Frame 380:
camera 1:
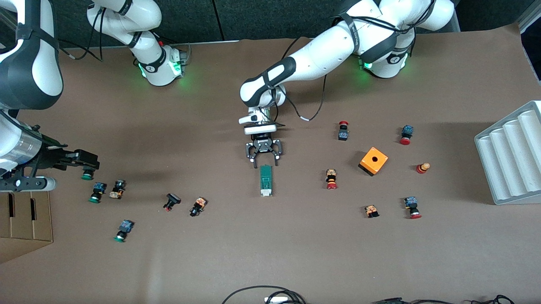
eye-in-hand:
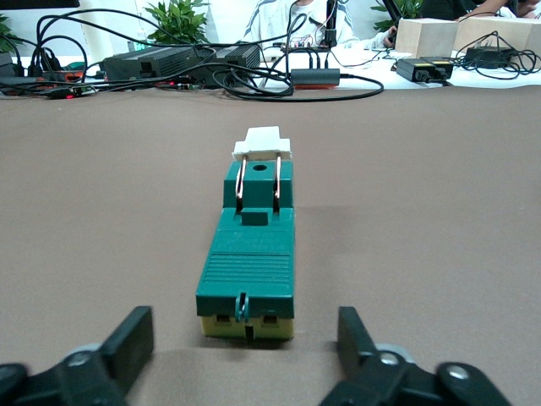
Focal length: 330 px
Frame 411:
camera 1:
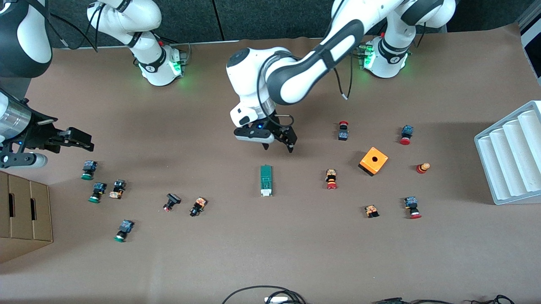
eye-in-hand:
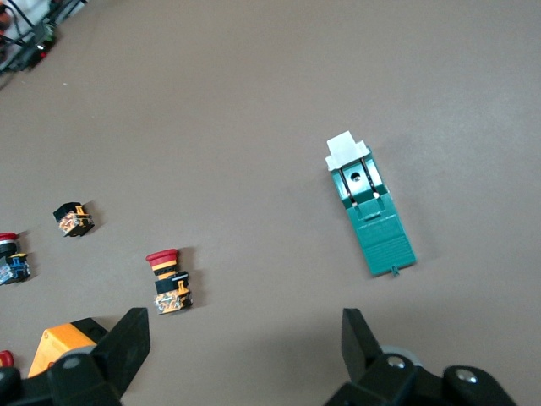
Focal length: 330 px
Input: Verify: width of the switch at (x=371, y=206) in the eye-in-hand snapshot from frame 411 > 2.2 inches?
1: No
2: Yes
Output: 1
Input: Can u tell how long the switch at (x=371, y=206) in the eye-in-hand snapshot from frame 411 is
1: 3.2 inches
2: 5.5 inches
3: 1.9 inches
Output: 2
